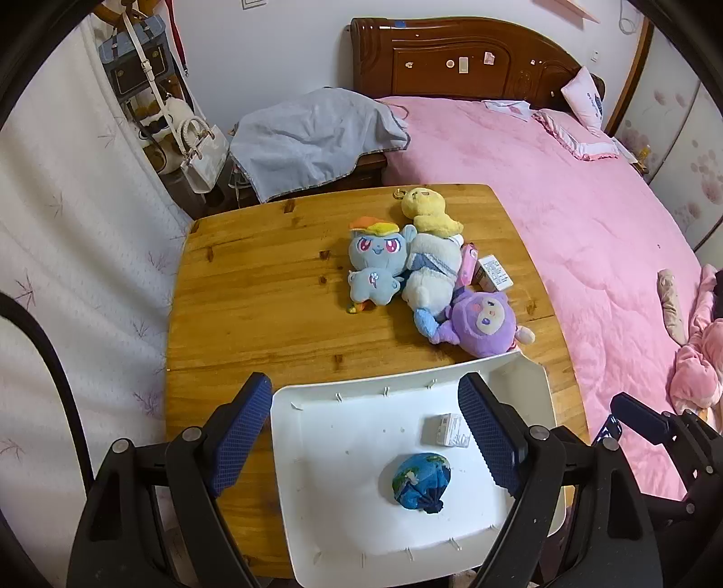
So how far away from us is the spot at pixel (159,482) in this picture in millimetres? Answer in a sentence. It's about 60 millimeters away.
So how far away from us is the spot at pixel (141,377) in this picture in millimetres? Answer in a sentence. It's about 403 millimeters away.
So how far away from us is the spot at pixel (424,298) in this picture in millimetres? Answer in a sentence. It's about 347 millimeters away.
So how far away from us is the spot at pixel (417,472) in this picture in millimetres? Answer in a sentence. It's about 269 millimeters away.
